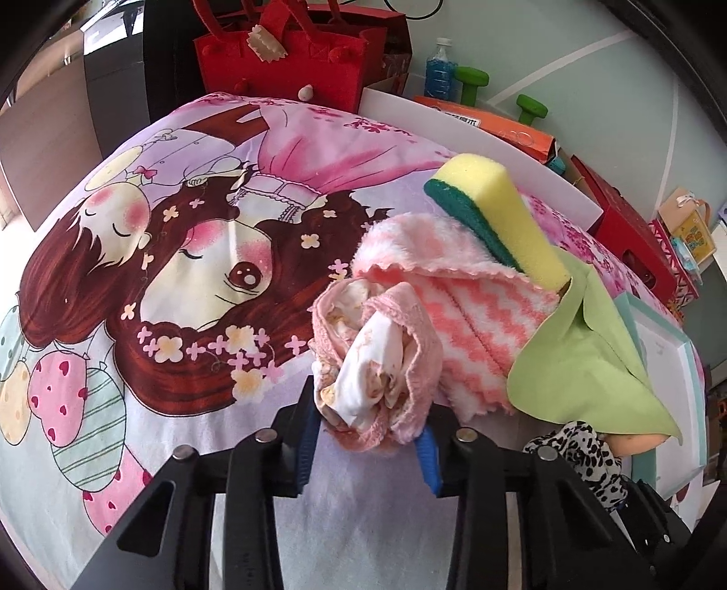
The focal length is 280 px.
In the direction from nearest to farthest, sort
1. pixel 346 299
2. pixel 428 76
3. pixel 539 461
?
pixel 539 461, pixel 346 299, pixel 428 76

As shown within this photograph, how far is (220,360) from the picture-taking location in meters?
0.123

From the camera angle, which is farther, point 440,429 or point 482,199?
point 482,199

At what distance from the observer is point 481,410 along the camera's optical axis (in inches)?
4.93

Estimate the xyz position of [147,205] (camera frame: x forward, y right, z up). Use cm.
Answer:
(15.1, -16.0, 7.9)

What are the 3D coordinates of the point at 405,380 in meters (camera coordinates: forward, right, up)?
(0.084, 0.013, -0.021)

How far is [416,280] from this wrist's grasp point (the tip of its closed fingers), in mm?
56

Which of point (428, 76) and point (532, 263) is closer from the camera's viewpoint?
point (532, 263)

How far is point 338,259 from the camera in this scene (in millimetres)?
170

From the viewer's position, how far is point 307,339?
13.9cm

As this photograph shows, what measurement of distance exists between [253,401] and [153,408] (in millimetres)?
54

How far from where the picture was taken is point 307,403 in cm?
9.5

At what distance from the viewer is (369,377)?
8.3cm

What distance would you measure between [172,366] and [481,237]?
17.6cm

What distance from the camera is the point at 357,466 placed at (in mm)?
112

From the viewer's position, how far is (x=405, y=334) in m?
0.087

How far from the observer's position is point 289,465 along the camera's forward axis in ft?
0.225

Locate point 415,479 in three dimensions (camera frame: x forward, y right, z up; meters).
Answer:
(0.113, 0.025, -0.079)

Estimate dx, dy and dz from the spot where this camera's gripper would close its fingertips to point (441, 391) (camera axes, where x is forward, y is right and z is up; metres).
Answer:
(0.003, 0.040, -0.006)

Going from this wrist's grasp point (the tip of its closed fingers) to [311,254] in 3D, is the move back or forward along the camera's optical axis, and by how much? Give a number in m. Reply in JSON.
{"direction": "forward", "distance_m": 0.037}

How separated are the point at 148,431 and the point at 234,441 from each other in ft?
0.154

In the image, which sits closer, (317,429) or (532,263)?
(317,429)

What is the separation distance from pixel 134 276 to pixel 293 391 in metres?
0.128

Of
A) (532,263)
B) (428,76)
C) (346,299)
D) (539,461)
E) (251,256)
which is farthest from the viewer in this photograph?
(428,76)

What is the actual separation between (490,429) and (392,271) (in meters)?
0.100

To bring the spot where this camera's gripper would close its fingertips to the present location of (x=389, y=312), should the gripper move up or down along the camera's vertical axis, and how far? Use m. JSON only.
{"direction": "up", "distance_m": 0.035}

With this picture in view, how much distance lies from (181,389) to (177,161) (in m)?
0.193
